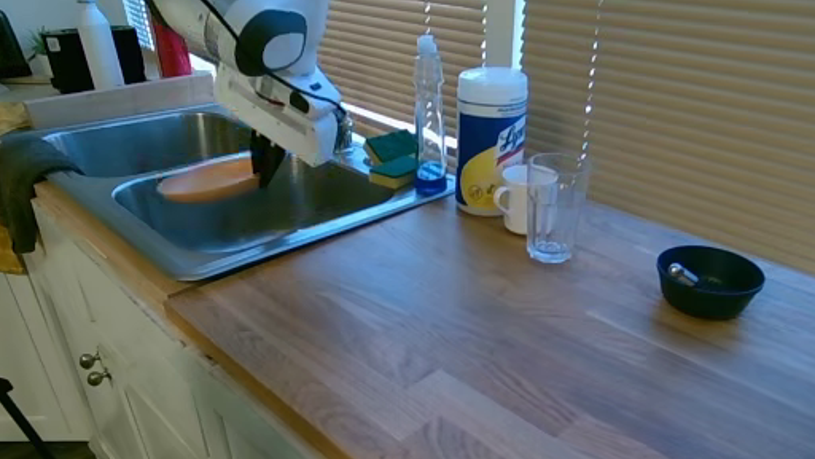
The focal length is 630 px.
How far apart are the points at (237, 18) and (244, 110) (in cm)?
22.1
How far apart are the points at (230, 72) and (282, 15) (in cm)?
20.2
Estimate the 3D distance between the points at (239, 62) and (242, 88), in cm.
18.0
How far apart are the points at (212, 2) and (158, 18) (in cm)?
8.9
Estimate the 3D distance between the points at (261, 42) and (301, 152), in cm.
20.2
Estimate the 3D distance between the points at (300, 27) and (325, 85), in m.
0.125
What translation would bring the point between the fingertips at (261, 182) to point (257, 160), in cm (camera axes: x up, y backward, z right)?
2.7, 3.4, 0.3
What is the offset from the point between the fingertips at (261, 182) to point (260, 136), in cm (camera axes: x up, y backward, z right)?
5.6, 6.2, 1.6
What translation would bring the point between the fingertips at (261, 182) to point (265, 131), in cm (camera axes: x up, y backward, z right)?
5.8, 8.1, 2.8
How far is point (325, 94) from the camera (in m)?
0.851
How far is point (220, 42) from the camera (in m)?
0.712
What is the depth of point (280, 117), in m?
0.883
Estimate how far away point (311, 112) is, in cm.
83.3
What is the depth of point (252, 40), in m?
0.702
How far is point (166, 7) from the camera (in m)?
0.718
